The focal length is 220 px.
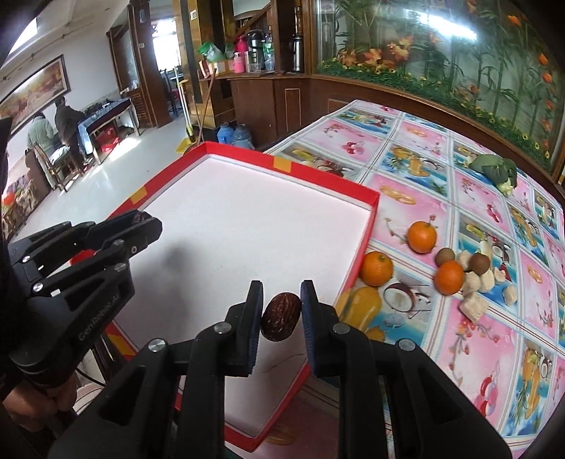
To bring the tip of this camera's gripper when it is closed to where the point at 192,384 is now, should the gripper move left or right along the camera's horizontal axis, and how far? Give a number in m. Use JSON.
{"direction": "left", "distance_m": 0.026}

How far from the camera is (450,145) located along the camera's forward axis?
1.217 feet

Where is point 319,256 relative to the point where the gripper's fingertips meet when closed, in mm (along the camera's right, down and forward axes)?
(36, -14, 72)

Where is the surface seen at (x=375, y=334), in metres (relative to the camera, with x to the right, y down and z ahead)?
(0.078, 0.083, 0.151)

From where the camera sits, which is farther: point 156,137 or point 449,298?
point 156,137

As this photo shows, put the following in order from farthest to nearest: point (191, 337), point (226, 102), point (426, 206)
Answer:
point (226, 102), point (426, 206), point (191, 337)

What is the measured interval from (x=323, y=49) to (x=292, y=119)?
0.577 metres

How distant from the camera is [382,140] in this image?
1.244 feet

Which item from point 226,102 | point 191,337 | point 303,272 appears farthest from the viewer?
point 226,102

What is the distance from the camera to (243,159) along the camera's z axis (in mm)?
292

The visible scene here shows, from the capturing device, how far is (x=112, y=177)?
195.3 centimetres

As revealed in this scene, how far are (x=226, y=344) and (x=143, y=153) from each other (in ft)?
9.757

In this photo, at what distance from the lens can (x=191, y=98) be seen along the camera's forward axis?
5.792 feet

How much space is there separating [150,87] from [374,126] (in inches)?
142.62

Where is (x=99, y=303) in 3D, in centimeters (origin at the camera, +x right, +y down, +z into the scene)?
(-8.0, 3.1, 6.7)

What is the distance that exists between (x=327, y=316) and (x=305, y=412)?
0.097 metres

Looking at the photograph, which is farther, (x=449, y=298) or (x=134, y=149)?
(x=134, y=149)

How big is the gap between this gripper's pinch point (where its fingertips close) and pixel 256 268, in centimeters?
6.7

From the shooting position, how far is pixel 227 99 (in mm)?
1795

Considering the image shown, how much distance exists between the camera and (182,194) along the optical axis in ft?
0.852

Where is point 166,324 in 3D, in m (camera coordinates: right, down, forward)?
(-0.097, 0.078, 0.156)

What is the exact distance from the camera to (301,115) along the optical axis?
4.507 ft

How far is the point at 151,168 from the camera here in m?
1.910

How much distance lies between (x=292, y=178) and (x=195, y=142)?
2123mm

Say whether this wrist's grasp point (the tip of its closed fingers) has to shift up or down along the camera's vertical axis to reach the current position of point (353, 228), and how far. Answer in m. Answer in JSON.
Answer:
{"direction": "up", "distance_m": 0.041}

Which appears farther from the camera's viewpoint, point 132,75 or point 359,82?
point 132,75

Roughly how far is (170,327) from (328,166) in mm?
290
